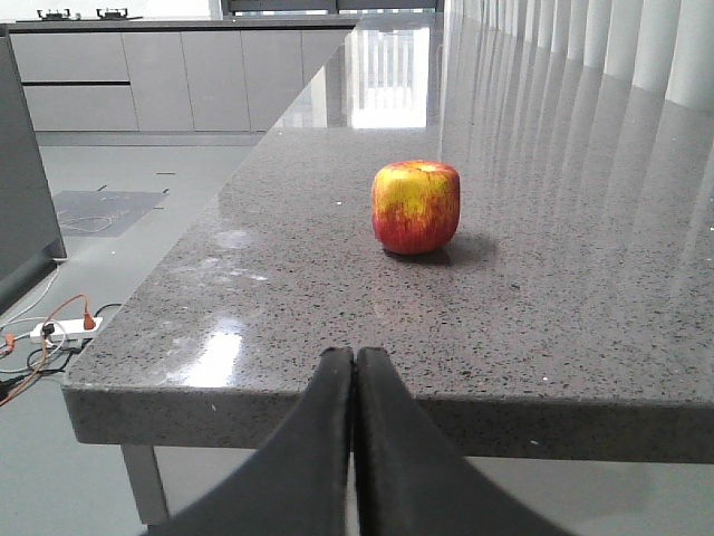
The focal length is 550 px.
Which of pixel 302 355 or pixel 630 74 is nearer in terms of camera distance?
pixel 302 355

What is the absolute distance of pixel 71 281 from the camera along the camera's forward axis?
2.22 m

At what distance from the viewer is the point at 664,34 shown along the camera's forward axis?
100.7 cm

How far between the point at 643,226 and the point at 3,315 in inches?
85.31

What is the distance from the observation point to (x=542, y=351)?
30.7 cm

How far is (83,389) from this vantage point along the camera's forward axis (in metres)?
0.29

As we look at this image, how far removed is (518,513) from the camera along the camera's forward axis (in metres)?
0.06

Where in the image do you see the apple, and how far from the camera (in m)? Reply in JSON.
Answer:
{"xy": [416, 207], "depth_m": 0.391}

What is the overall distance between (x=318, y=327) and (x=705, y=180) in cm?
47.2

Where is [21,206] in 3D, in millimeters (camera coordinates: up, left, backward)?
(174, 1273, -2114)

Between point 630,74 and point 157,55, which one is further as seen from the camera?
point 157,55

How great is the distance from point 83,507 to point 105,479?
8.3 centimetres

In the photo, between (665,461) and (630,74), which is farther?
(630,74)

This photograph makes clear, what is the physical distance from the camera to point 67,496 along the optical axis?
1279 millimetres

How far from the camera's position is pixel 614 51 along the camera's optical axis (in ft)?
3.93

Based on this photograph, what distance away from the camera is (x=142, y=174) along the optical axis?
3.50 metres

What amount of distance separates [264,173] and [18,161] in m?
1.88

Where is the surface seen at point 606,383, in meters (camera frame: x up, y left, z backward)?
(-0.067, -0.128, -0.282)
